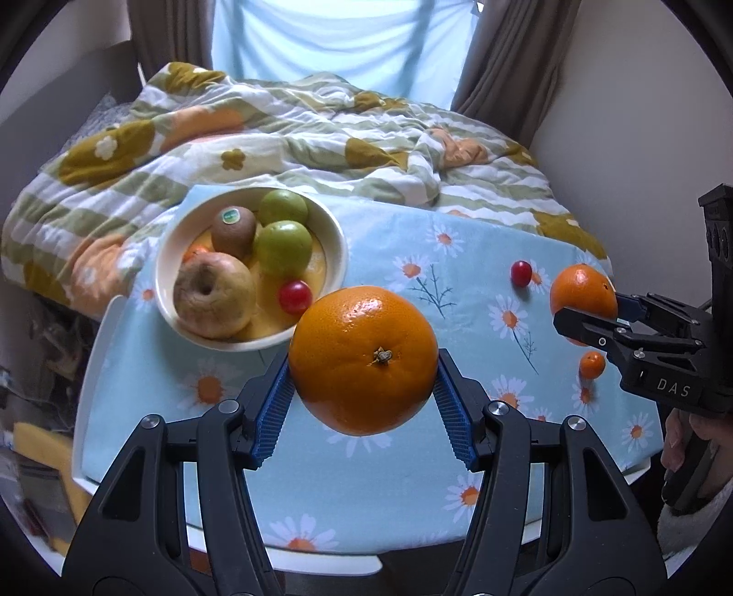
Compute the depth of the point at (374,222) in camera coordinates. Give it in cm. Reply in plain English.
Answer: Relative to the camera, the point at (374,222) sits at a depth of 35.0 cm.
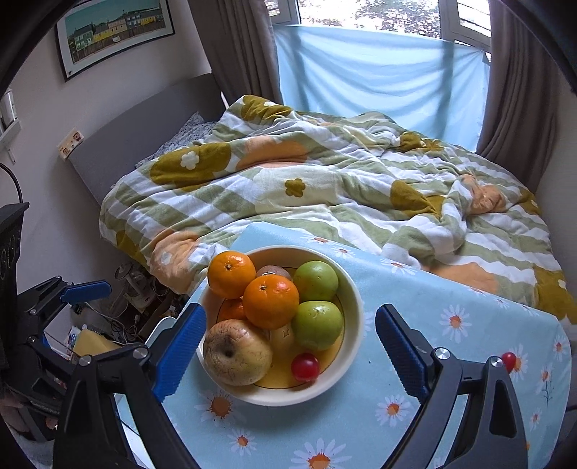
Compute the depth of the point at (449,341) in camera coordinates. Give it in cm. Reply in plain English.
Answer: Relative to the camera, the point at (449,341) sits at a depth of 20.9 cm.
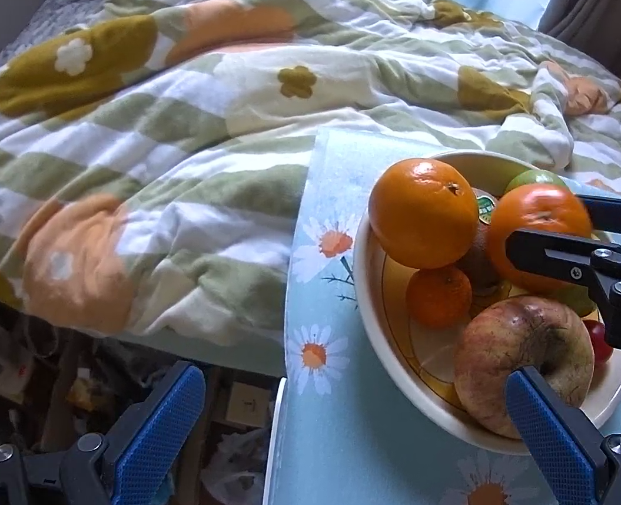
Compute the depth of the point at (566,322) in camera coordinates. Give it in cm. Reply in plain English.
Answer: Relative to the camera, the point at (566,322) sits at a depth of 12.9 cm.
